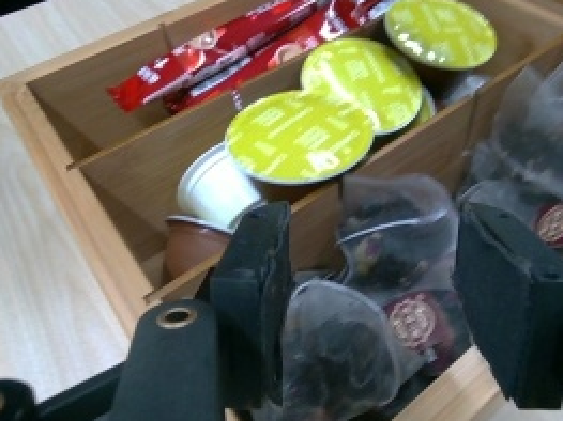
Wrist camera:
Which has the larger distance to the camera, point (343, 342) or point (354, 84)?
point (354, 84)
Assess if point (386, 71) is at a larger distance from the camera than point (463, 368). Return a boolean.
true
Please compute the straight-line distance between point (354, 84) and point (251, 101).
about 45 mm
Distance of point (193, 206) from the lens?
about 200 mm
